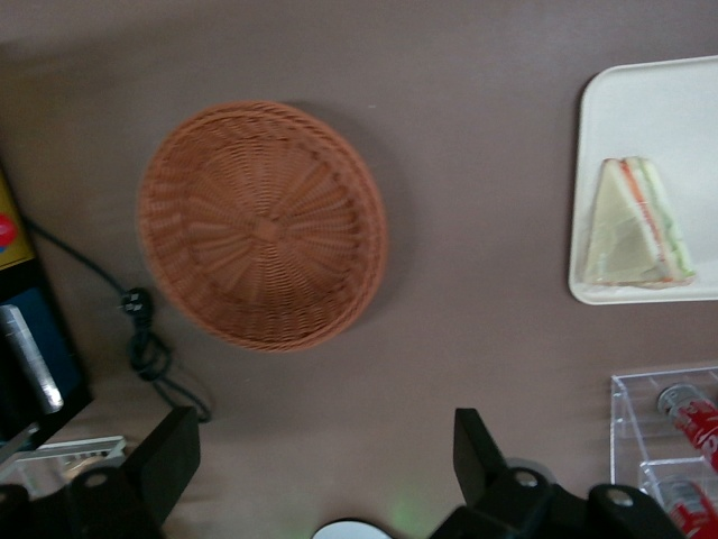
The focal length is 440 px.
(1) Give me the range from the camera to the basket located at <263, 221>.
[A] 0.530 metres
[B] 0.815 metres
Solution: [A]
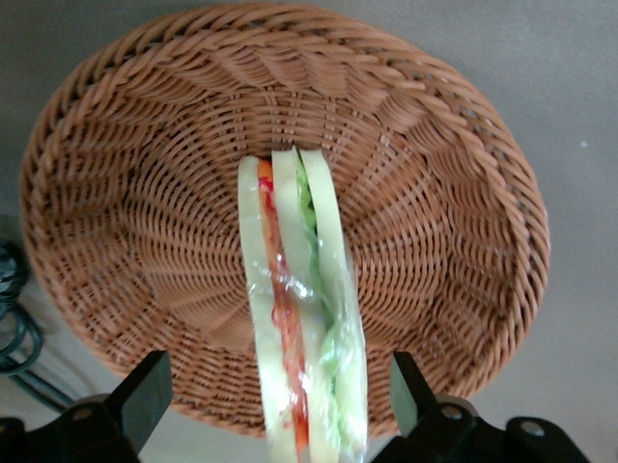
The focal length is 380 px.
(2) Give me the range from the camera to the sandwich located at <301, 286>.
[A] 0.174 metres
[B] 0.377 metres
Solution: [A]
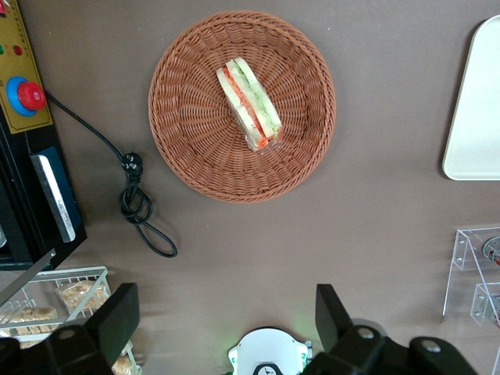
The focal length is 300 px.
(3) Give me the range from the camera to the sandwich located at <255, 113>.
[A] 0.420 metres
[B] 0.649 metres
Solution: [A]
